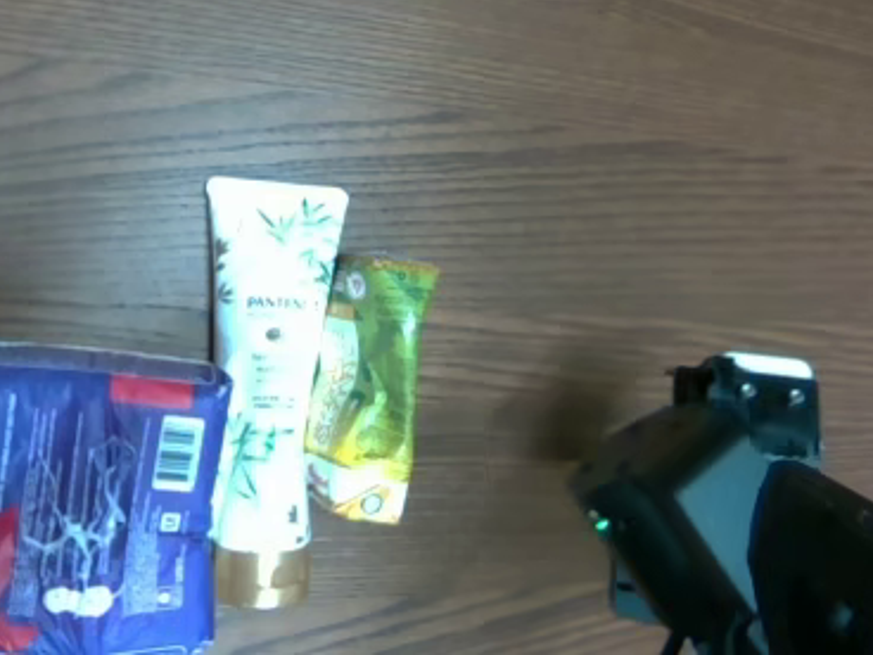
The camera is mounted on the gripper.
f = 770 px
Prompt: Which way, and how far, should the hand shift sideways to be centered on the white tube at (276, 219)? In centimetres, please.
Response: Should be 3.2 centimetres to the left.

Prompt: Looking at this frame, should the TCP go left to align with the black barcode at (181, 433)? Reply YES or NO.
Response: YES

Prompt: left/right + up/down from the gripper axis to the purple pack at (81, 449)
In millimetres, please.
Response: Move the gripper 111 millimetres to the left and 161 millimetres down.

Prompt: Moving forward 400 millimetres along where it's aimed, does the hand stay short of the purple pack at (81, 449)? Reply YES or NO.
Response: NO

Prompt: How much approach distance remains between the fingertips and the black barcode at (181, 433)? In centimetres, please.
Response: Approximately 20.4 centimetres.

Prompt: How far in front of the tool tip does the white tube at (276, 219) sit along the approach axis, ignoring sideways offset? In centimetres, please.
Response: Approx. 30.2 centimetres.

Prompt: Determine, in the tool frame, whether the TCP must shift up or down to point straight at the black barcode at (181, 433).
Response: Shift down.

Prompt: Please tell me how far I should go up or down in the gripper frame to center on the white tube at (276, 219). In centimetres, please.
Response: The up/down offset of the white tube at (276, 219) from the tool axis, in gripper coordinates, is 10.4 centimetres down.

